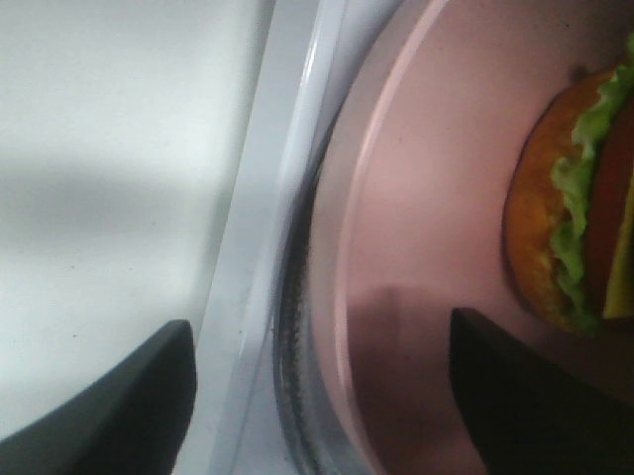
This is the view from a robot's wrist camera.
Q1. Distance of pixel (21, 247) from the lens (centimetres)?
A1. It's 15.5 centimetres away.

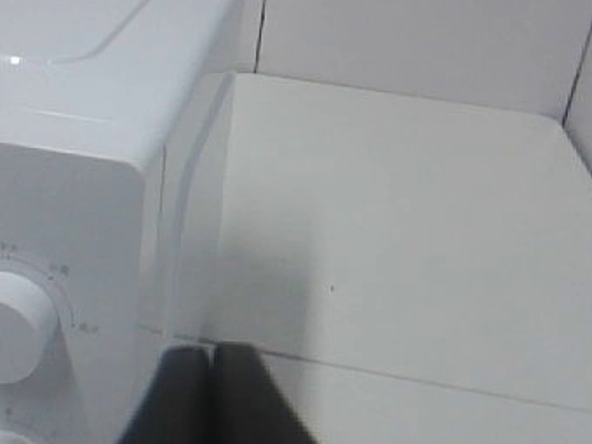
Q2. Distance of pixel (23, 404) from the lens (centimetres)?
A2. It's 32.8 centimetres away.

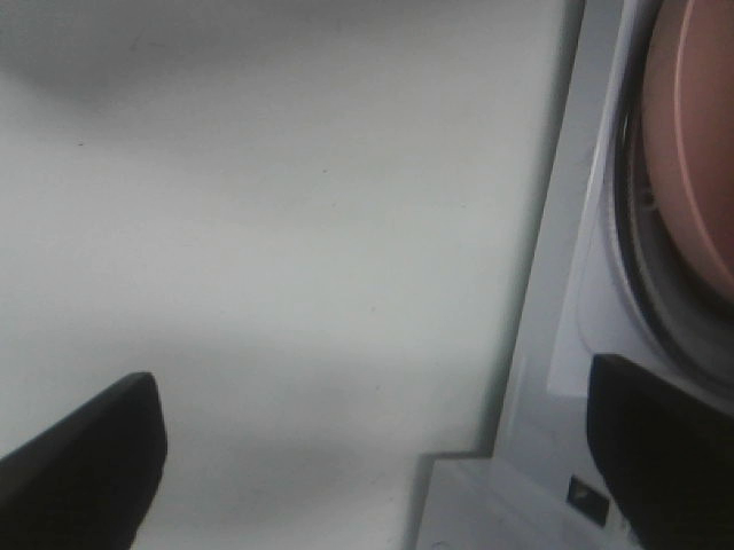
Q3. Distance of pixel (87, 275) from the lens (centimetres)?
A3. It's 23.8 centimetres away.

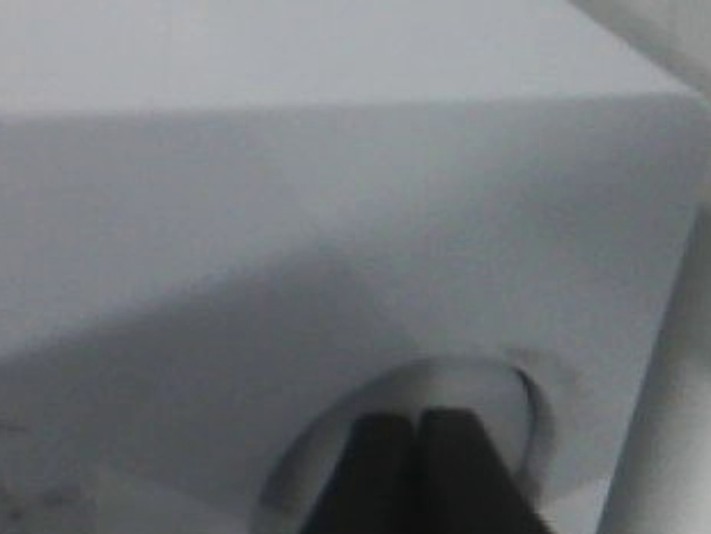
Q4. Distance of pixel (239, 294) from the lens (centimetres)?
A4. It's 10.1 centimetres away.

